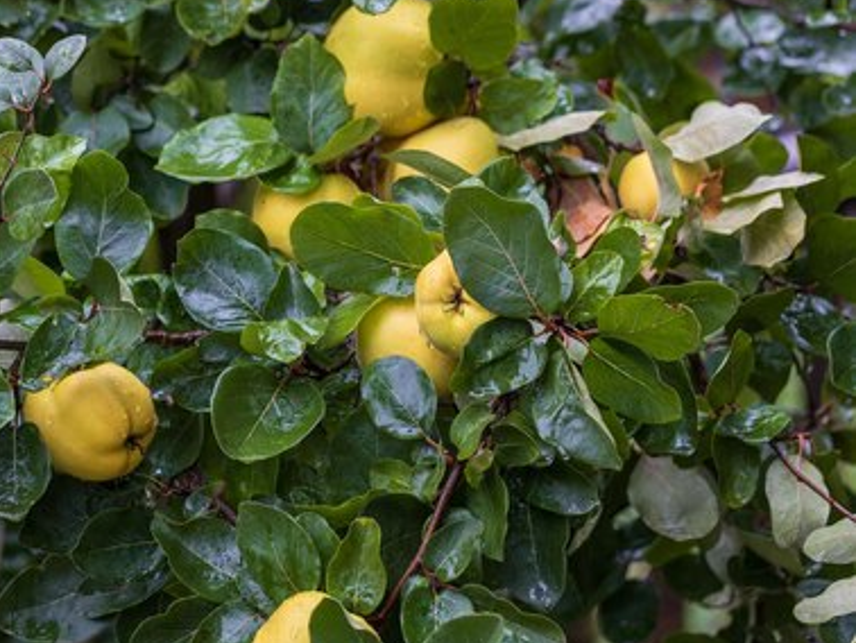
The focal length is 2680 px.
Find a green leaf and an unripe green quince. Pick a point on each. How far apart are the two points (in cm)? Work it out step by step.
Green leaf: at (363, 245), depth ≈ 147.0 cm
Unripe green quince: at (93, 422), depth ≈ 151.9 cm
Difference across the image ≈ 17.9 cm
Depth difference = 151.9 - 147.0 = 4.9 cm
Total distance = sqrt(difference across the image^2 + depth difference^2) = sqrt(17.9^2 + 4.9^2) = 18.6 cm
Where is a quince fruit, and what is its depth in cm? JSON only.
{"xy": [388, 64], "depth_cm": 163.6}
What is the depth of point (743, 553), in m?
1.746
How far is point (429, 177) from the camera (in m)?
1.582
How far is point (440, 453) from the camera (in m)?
1.461
